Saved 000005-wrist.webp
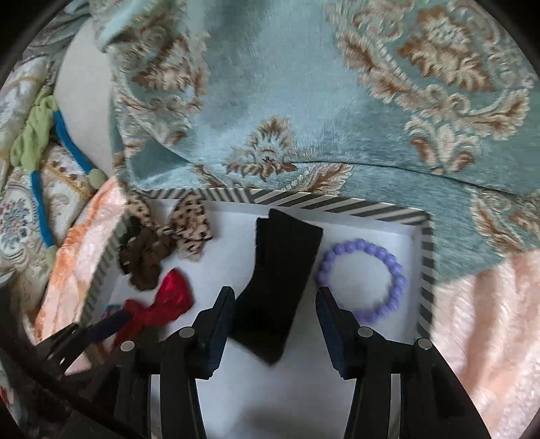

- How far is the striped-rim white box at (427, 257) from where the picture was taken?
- The striped-rim white box at (427, 257) sits about 11.3 cm away.
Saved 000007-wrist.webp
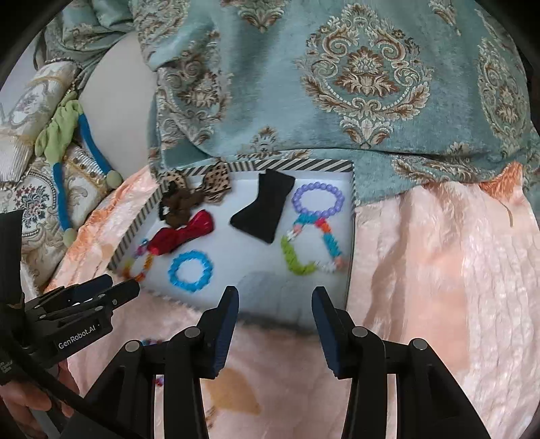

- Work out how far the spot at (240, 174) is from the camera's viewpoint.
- Depth: 32.5 cm.
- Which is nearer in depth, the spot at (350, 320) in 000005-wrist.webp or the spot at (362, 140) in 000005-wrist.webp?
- It's the spot at (350, 320) in 000005-wrist.webp.
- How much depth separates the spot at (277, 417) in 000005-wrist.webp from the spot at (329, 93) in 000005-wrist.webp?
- 2.9 cm.
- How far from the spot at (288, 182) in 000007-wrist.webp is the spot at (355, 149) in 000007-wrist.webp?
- Around 13.3 cm.
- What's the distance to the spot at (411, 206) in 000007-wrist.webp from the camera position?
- It's about 20.2 cm away.
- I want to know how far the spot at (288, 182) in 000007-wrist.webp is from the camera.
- That's 26.5 cm.
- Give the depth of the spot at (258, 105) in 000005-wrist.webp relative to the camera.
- About 17.6 cm.
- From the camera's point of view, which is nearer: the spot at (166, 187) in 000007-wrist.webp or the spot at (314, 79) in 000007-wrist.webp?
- That's the spot at (314, 79) in 000007-wrist.webp.
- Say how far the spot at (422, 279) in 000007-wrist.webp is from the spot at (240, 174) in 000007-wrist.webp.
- Roughly 29.5 cm in a straight line.
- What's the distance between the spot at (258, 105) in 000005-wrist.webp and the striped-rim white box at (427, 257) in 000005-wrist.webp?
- Approximately 19.8 cm.
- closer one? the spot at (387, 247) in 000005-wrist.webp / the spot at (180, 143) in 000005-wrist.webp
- That would be the spot at (387, 247) in 000005-wrist.webp.
